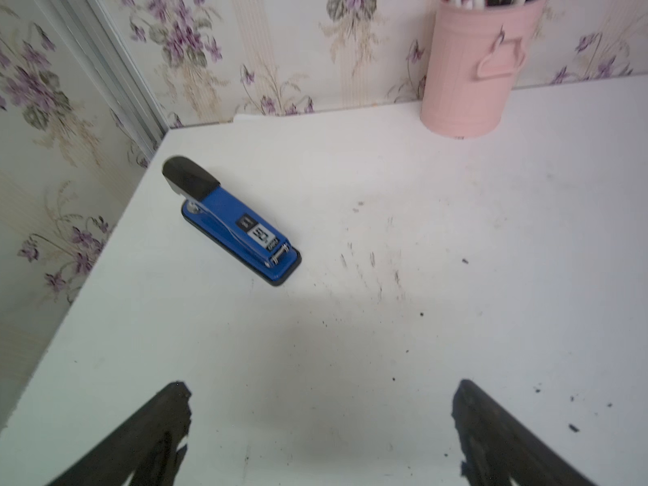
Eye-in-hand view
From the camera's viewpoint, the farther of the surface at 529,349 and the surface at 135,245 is the surface at 135,245.
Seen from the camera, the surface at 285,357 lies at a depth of 19.8 centimeters.
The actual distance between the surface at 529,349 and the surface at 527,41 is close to 24.0 centimeters.
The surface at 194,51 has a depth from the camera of 34.2 centimeters.
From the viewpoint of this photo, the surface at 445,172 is 28.4 centimeters away.
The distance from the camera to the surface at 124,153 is 37.5 centimeters.
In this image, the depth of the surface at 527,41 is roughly 23.6 centimeters.
